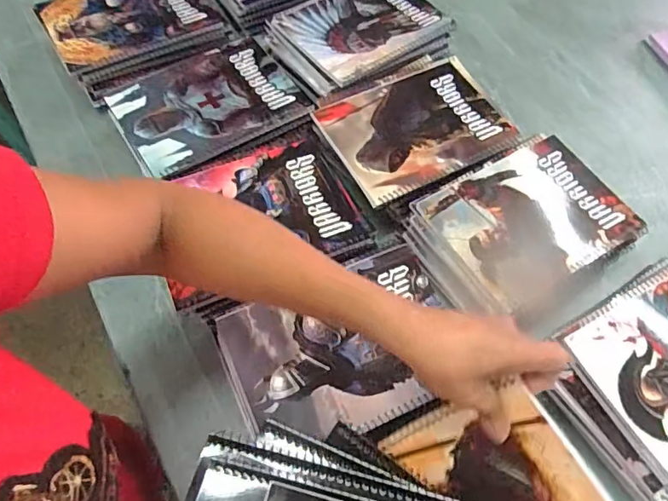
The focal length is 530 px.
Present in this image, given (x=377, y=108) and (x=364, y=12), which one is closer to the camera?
(x=377, y=108)

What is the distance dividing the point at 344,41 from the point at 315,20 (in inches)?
2.23

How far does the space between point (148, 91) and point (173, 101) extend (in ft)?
0.120

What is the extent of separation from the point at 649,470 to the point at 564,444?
147mm

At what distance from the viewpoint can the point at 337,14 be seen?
733mm

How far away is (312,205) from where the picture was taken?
56.1 centimetres

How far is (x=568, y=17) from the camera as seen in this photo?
0.917m

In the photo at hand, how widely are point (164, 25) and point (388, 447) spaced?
0.608 metres

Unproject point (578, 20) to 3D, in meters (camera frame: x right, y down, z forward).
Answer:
(0.428, -0.404, 0.914)

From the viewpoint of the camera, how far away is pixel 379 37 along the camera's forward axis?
2.312 feet

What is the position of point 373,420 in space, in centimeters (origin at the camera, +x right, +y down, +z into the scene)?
(3.4, 14.3, 44.4)

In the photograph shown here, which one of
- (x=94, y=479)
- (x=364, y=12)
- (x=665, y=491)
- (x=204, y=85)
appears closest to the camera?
(x=94, y=479)

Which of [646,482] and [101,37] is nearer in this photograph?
[646,482]

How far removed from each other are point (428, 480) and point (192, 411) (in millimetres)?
249

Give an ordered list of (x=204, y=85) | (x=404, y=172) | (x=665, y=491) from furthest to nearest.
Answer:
(x=204, y=85), (x=404, y=172), (x=665, y=491)

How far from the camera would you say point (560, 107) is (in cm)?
77.6

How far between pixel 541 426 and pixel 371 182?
12.11 inches

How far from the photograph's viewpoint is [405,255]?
1.730 ft

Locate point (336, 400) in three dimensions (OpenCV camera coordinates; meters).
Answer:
(0.003, 0.129, 0.455)

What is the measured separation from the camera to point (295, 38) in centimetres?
70.2

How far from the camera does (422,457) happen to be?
1.324ft

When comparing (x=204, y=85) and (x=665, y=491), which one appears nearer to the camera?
(x=665, y=491)

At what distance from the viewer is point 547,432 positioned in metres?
0.364
